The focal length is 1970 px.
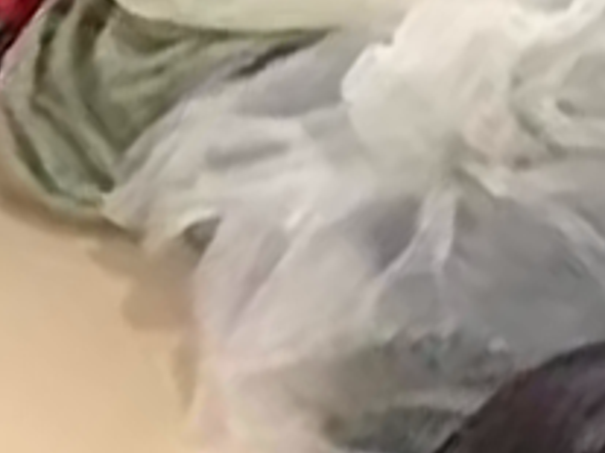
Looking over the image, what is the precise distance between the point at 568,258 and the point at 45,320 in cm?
32.6

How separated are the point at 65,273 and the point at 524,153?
0.300 metres

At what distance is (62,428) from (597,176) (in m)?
0.338

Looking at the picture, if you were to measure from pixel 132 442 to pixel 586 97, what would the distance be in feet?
1.073

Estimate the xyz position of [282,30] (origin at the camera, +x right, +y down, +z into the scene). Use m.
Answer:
(-0.012, -0.123, 1.249)

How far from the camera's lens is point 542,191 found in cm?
113.5

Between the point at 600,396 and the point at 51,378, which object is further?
the point at 51,378

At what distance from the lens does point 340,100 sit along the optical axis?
3.958 ft

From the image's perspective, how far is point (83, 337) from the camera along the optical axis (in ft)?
3.983

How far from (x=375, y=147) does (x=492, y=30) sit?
0.112 metres

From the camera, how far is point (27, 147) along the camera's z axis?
1.340m

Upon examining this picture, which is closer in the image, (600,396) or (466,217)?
(600,396)

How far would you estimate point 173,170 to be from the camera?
1.226 metres

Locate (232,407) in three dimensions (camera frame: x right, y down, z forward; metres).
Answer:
(-0.038, 0.100, 1.110)

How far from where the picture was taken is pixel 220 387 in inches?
43.54

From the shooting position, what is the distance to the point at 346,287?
3.577ft

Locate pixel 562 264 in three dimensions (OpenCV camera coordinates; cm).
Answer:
(14.8, 2.2, 111.9)

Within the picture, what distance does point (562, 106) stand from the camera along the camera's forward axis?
1.165 m

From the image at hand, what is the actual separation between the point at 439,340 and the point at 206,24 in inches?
11.70

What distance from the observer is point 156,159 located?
1252mm
